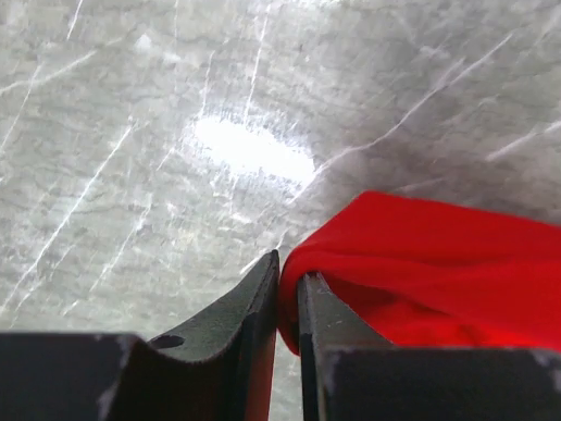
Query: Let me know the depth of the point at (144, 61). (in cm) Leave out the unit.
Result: 21.6
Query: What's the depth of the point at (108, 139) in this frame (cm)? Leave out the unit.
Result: 23.7
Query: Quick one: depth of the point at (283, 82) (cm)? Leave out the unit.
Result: 20.8
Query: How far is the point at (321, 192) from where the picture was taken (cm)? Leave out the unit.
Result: 22.7
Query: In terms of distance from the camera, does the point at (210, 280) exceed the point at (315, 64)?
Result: Yes.
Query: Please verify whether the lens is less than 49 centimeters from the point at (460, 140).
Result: Yes.
